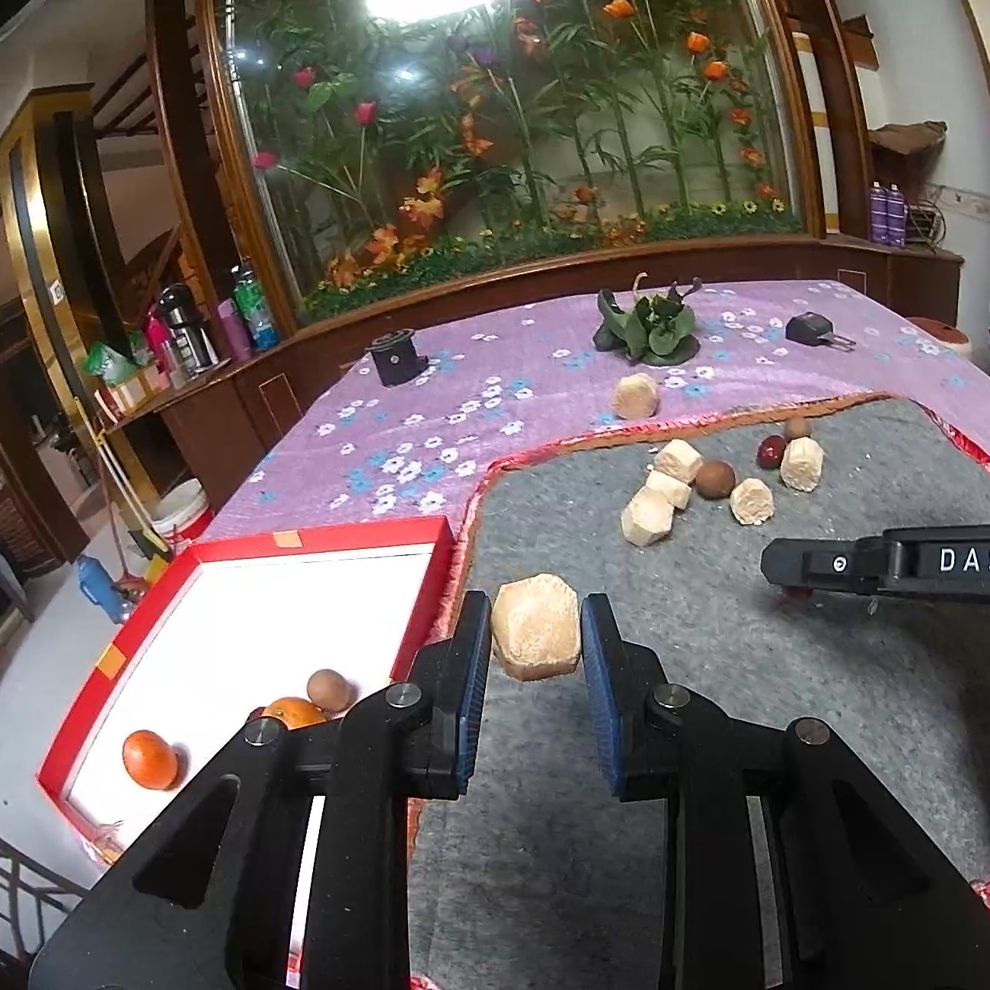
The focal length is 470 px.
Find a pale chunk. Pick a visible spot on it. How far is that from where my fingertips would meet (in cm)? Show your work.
Where the fingertips would meet: at (532, 620), depth ≈ 13.1 cm
Pale chunk: at (536, 637), depth ≈ 11.1 cm
Ahead = object depth - fingertip depth = 11.1 - 13.1 = -2.0 cm
Right of the fingertips ≈ 0.1 cm
Down from the fingertips ≈ -0.1 cm
Distance = sqrt(ahead^2 + right^2 + down^2) = sqrt((-2.0)^2 + 0.1^2 + (-0.1)^2) = 2.0 cm
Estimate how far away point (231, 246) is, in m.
1.281
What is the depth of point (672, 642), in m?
0.206
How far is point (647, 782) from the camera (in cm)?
6.3
